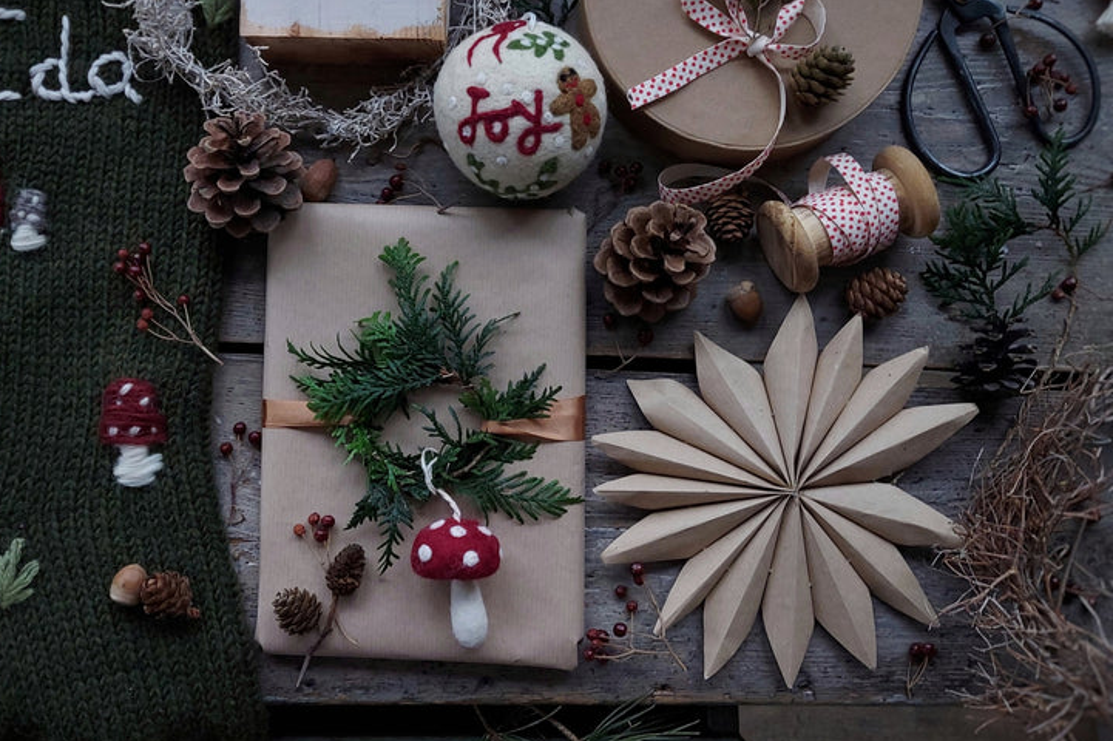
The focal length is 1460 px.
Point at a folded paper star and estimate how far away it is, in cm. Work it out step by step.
Position in the image: (783, 490)
Edge pixels: (659, 629), (922, 348)
Size in pixels = √((922 − 659)² + (629 − 348)²) = 385 px
Physical size ≈ 17.0 cm
Depth = focal length × physical size ÷ size in pixels = 1460 × 17.0 ÷ 385 = 64.5 cm
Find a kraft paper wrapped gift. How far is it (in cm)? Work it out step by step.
Position in the image: (321, 477)
Edge pixels: (423, 209), (428, 658)
Size in pixels = √((428 − 423)² + (658 − 209)²) = 449 px
Physical size ≈ 20.0 cm
Depth = focal length × physical size ÷ size in pixels = 1460 × 20.0 ÷ 449 = 65.0 cm
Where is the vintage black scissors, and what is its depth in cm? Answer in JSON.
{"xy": [957, 60], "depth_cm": 67.8}
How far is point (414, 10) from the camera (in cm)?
63.6
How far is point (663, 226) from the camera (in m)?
0.630
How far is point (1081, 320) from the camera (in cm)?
67.8
